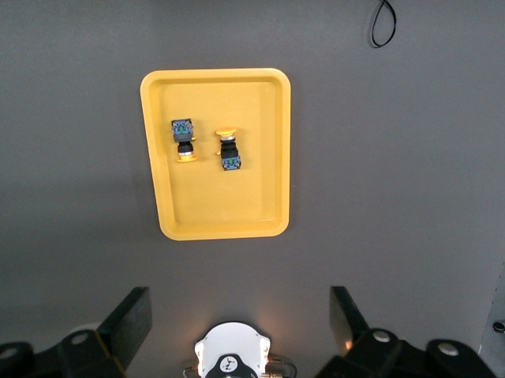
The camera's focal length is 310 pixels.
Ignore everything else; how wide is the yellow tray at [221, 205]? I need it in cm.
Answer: about 26.5 centimetres
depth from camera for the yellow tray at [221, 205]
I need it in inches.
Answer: about 25.3 inches
